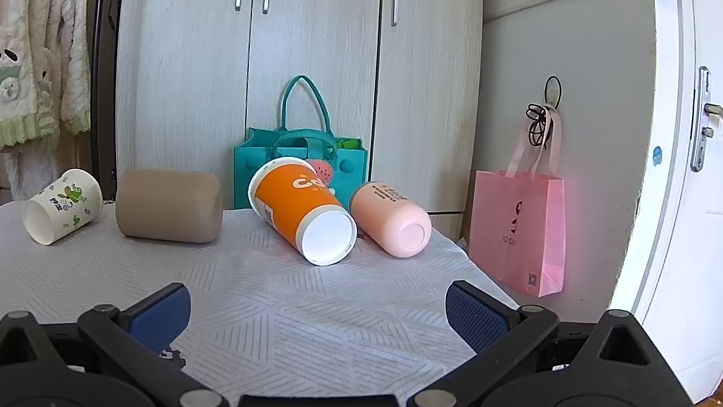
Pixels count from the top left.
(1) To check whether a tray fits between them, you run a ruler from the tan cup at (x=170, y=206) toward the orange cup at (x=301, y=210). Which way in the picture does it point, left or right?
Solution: Right.
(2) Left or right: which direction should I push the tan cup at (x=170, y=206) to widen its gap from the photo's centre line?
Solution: Left.
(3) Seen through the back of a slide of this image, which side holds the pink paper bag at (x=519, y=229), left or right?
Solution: Left.
